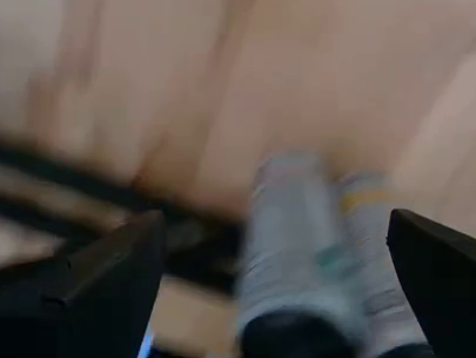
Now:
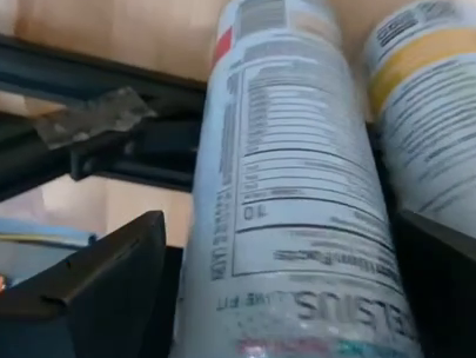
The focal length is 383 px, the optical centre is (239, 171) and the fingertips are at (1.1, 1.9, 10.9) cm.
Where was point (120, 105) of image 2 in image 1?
[188, 229]
